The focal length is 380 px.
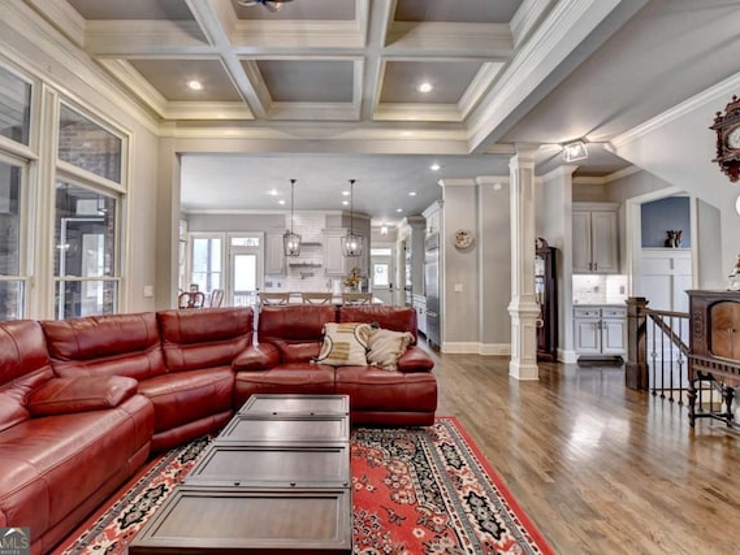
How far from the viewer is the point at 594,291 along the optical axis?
6215 millimetres

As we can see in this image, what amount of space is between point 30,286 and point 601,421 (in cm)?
474

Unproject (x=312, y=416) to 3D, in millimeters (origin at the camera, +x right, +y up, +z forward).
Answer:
(-335, -807, 2201)

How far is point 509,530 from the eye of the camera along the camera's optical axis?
1.85m

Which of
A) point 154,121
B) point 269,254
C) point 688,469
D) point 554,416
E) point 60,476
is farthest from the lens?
point 269,254

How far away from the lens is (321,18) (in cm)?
299

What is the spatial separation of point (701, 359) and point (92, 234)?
5.64 metres

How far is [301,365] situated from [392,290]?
9338 mm

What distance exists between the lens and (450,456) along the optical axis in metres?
2.60

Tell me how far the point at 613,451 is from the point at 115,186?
4.95 m

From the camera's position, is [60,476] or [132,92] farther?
[132,92]

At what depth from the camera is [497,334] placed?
20.8 ft

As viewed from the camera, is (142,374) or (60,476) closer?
(60,476)

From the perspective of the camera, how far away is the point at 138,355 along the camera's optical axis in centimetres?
298

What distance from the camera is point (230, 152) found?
184 inches

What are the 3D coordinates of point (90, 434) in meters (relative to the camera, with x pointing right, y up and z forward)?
(-1.40, -0.78, 1.87)

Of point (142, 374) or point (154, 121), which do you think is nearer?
point (142, 374)

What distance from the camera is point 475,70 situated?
146 inches

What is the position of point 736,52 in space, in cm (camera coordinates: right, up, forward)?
(281, 172, 297)

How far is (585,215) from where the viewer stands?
5963 millimetres

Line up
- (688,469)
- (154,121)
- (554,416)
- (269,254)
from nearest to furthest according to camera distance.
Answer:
(688,469)
(554,416)
(154,121)
(269,254)

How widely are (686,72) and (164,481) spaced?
4.97 m

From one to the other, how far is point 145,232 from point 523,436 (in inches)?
173
